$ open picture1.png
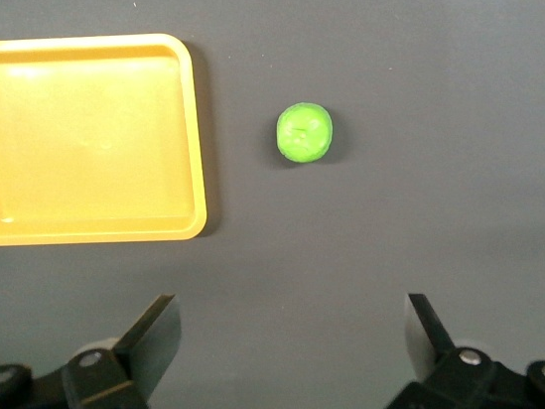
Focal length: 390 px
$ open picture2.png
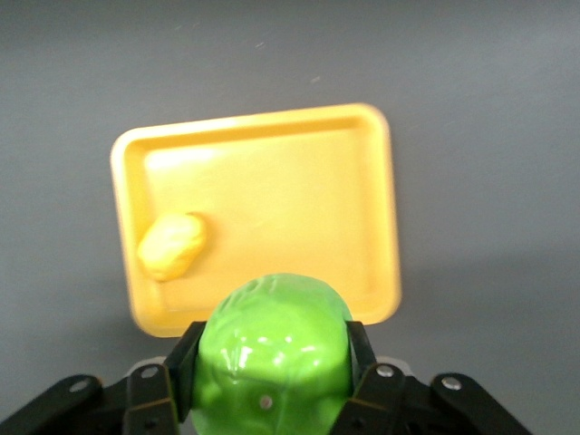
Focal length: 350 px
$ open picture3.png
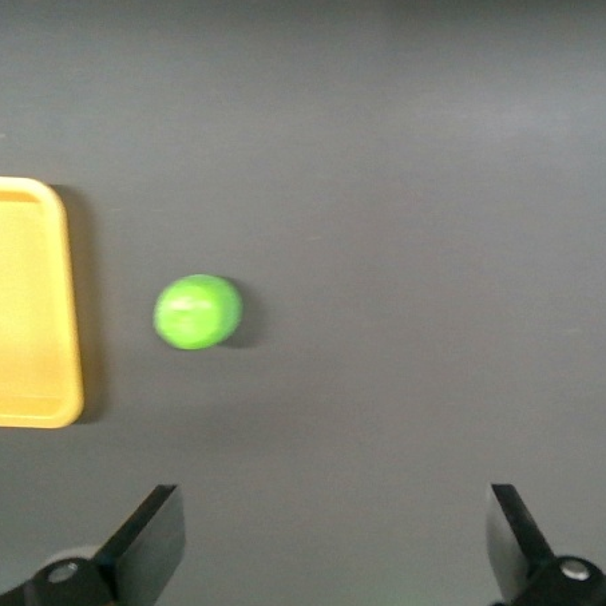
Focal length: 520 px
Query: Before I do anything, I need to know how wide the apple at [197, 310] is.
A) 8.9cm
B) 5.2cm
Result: A)
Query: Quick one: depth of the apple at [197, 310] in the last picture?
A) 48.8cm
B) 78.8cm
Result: A)
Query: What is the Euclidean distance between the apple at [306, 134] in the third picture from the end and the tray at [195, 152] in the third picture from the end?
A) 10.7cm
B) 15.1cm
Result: B)
